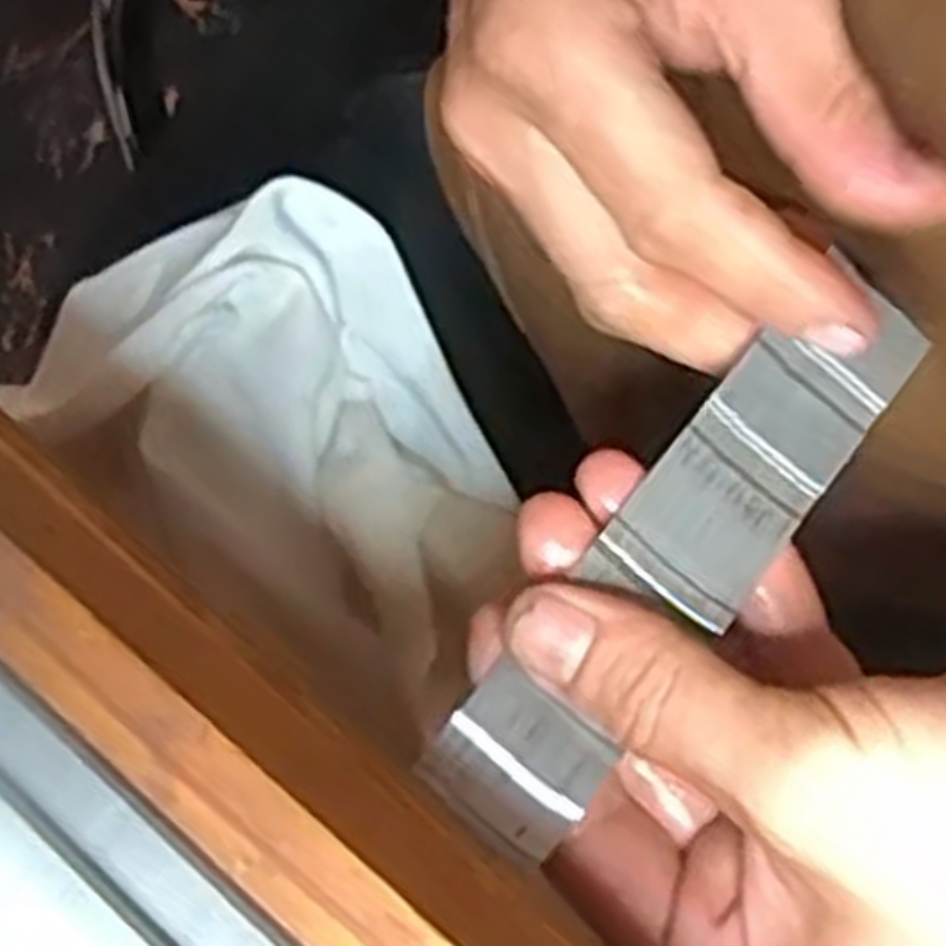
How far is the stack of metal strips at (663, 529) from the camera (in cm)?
26.8
